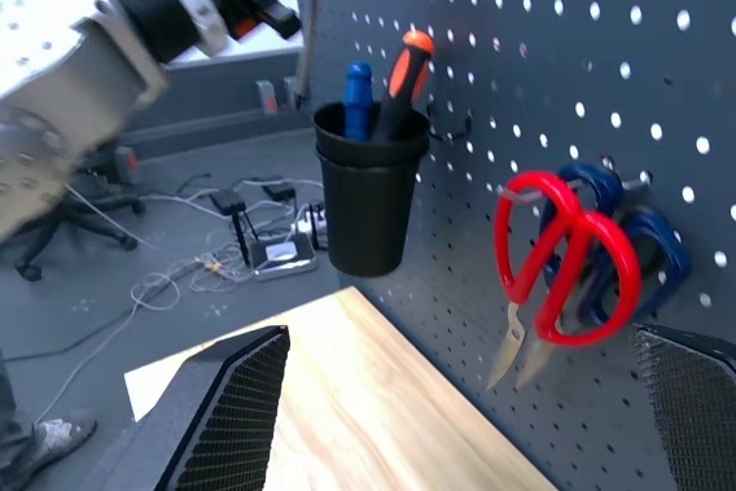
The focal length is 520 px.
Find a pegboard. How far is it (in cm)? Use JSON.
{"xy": [695, 83], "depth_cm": 20.7}
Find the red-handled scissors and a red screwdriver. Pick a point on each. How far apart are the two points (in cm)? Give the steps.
Red-handled scissors: pixel (583, 228), depth ≈ 20.9 cm
Red screwdriver: pixel (410, 73), depth ≈ 33.6 cm
Difference in the image plane ≈ 13.7 cm
Depth difference = 33.6 − 20.9 = 12.7 cm
Straight-line distance = √(difference in the image plane² + depth difference²) = √(13.7² + 12.7²) = 18.7 cm
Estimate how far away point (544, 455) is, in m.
0.421
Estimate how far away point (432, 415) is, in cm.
49.0
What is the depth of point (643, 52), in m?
0.221
